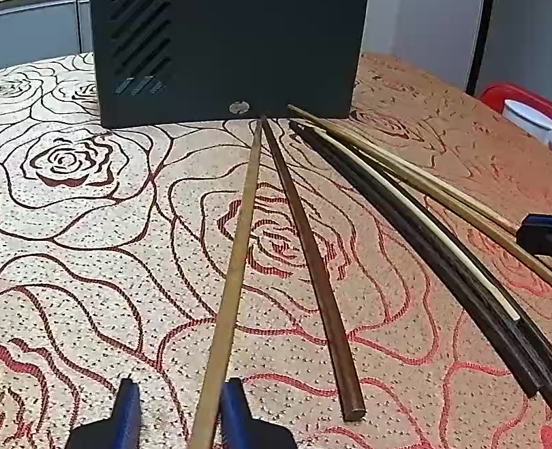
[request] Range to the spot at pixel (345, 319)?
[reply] Estimated at 16.6 centimeters.
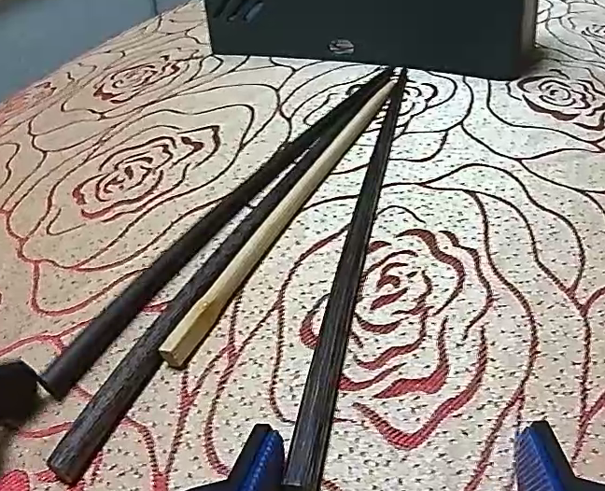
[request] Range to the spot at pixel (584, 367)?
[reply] Estimated at 13.7 centimeters.
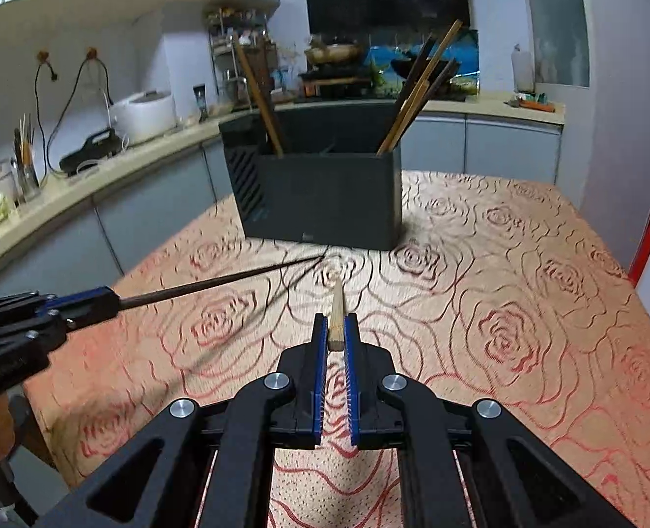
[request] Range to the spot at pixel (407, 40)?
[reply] Estimated at 123.8 centimeters.
